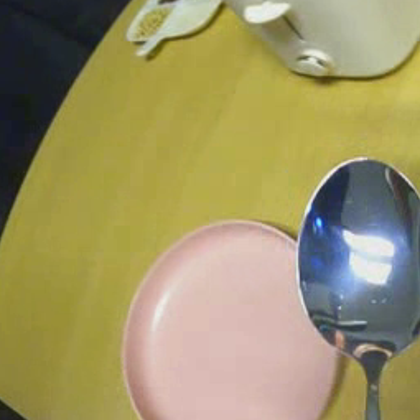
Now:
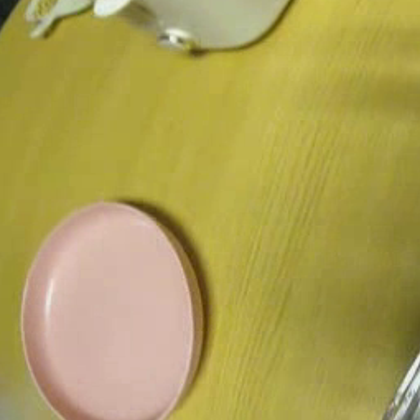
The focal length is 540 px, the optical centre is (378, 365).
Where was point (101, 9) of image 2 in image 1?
[252, 18]
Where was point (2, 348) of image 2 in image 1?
[87, 375]
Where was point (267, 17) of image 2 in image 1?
[404, 47]
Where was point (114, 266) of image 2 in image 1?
[239, 287]
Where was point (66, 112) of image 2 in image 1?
[177, 136]
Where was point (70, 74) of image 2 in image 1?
[179, 99]
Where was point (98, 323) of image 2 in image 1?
[210, 349]
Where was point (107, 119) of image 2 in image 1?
[226, 144]
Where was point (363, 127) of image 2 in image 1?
out of view
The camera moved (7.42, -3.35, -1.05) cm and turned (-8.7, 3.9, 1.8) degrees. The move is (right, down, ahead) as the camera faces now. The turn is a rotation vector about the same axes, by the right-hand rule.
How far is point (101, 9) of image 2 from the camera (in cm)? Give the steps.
Same point in image 1: (252, 18)
Lens distortion: too large to triangulate
Depth by eye ≈ 26.6 cm
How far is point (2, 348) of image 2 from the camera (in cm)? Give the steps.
Same point in image 1: (87, 375)
Lens distortion: too large to triangulate
Depth by eye ≈ 47.9 cm
